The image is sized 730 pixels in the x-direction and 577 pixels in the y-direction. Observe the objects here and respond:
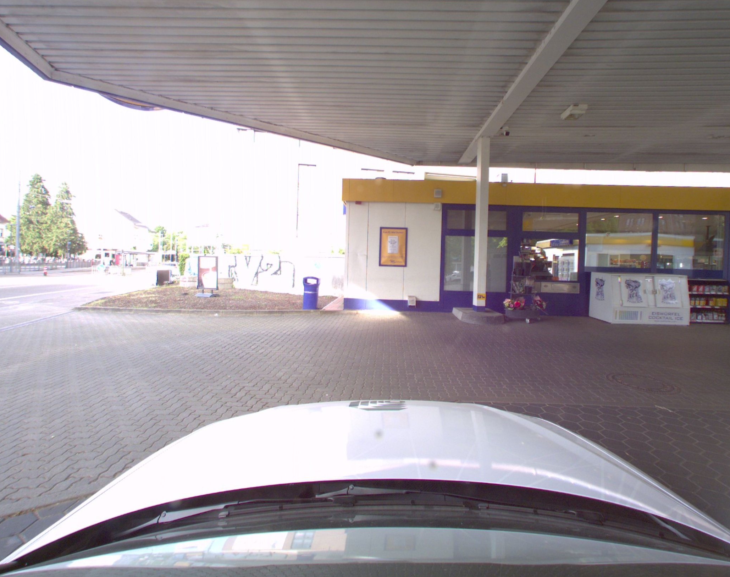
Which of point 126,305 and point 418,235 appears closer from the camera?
point 418,235

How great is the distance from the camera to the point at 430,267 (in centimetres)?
927

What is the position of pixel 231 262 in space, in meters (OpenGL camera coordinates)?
(-7.36, 1.48, -19.14)

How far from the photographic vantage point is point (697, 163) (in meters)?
10.1

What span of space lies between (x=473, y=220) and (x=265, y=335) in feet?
19.4

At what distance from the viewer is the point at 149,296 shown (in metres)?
13.1

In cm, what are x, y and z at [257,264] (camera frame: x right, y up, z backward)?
(-544, 123, -1759)

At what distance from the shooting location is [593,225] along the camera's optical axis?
40.6 feet

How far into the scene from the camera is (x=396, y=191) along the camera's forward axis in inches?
359

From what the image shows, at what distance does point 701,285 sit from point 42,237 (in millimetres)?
85566

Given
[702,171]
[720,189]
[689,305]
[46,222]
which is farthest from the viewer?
[46,222]

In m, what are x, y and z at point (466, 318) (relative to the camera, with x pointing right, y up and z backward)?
(2.39, -0.67, -8.06)

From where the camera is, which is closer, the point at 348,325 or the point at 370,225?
the point at 348,325

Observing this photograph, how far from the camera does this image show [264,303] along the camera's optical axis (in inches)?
442

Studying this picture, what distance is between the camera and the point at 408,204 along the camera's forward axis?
919cm

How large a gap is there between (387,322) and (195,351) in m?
4.04

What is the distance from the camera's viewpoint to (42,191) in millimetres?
65276

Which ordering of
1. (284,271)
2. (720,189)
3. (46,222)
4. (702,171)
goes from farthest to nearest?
(46,222) > (284,271) > (702,171) > (720,189)

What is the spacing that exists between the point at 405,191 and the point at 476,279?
9.70 ft

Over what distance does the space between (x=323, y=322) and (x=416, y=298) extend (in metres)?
2.66

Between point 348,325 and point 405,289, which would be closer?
point 348,325

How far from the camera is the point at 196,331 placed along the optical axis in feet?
25.1

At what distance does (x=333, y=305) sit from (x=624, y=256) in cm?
1195
